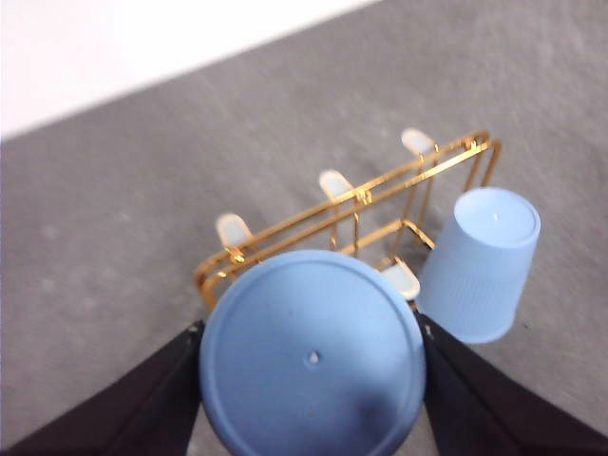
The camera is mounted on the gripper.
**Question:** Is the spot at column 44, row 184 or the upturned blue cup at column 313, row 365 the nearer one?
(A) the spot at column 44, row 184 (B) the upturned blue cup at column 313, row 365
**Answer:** B

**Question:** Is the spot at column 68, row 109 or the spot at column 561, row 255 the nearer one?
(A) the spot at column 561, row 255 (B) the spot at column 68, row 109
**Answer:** A

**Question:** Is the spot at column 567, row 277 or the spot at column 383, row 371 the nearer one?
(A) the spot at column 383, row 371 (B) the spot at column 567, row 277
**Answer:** A

